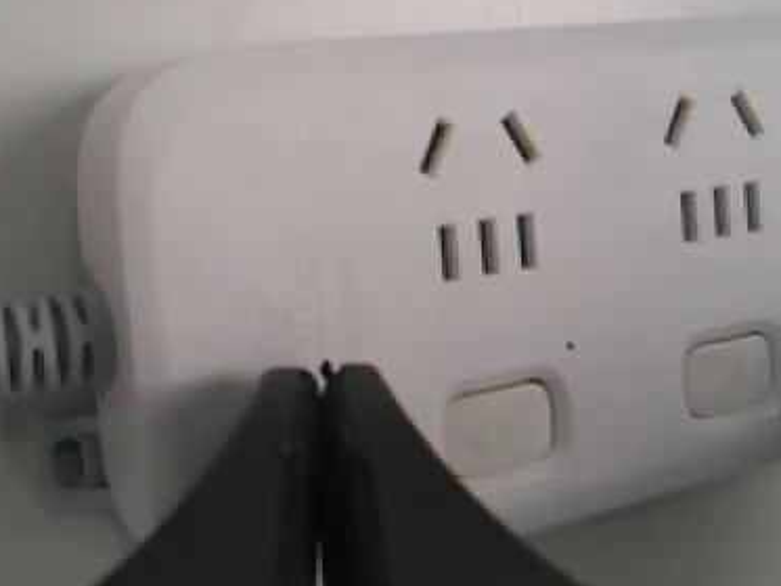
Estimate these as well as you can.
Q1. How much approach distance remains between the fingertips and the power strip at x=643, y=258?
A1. 3.9 centimetres.

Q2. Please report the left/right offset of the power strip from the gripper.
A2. Right 4.8 centimetres.

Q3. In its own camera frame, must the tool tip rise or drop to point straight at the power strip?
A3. Up.

